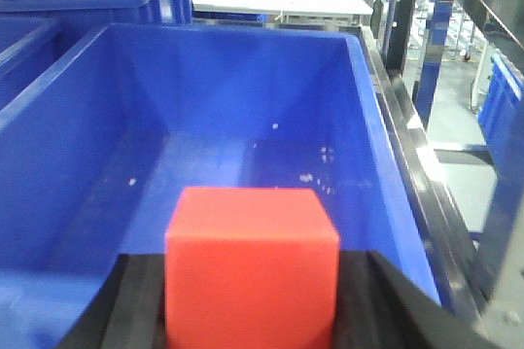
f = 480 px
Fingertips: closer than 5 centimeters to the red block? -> yes
